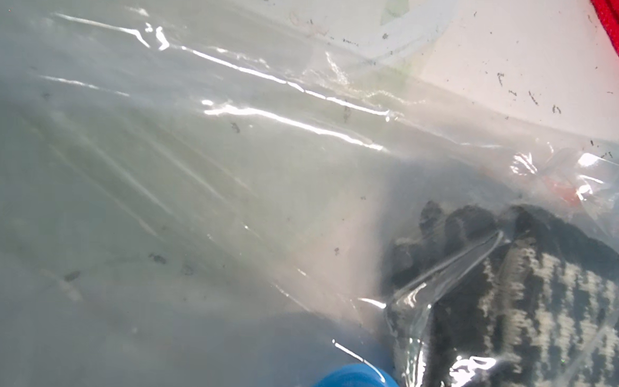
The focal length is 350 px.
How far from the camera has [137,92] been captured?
4.54 inches

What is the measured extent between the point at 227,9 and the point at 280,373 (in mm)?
118

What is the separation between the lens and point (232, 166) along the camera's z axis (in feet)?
0.405

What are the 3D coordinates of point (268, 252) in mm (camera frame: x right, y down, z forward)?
(-14, 20, 124)

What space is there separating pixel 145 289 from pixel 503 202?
168 millimetres

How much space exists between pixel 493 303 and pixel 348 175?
0.250 feet

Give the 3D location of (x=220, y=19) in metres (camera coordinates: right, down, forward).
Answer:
(-0.029, -0.054, 0.129)

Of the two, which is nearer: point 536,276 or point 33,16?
point 33,16

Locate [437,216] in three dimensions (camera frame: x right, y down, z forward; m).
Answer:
(0.059, 0.010, 0.157)

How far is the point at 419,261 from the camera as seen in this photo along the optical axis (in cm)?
14.9

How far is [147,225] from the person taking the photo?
4.37 inches

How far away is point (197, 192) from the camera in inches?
4.63

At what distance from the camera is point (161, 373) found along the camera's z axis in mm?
106

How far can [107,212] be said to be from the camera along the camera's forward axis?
108 mm

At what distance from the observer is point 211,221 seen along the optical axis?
11.8cm

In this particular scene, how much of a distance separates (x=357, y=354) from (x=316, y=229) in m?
0.048

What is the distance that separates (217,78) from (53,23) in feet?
0.140

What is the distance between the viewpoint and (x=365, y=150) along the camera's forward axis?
0.477 ft

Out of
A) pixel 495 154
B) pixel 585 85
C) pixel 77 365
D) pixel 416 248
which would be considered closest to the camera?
pixel 77 365

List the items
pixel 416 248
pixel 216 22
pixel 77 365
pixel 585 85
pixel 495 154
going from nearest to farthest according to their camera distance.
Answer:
1. pixel 77 365
2. pixel 216 22
3. pixel 416 248
4. pixel 495 154
5. pixel 585 85

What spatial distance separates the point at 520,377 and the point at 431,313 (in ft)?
0.135

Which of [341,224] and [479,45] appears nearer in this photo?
[341,224]

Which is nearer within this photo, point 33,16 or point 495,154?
point 33,16
